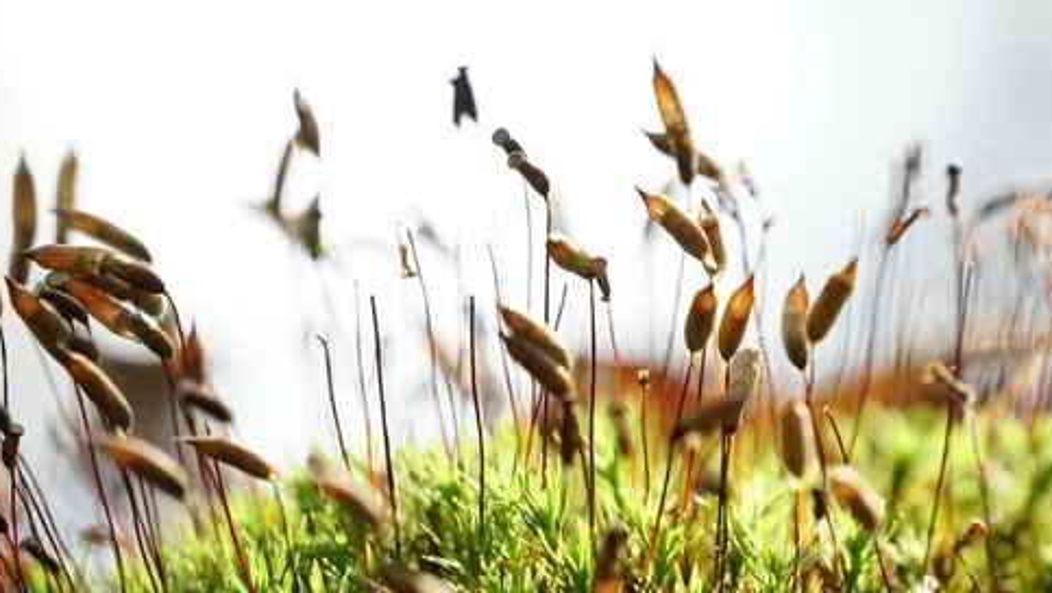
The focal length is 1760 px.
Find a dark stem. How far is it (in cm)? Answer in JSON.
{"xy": [386, 430], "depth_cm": 7.5}
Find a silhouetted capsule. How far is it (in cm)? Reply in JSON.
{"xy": [96, 267], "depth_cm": 7.2}
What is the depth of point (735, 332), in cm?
7.1
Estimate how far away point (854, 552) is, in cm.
7.8
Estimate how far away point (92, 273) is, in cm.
7.3
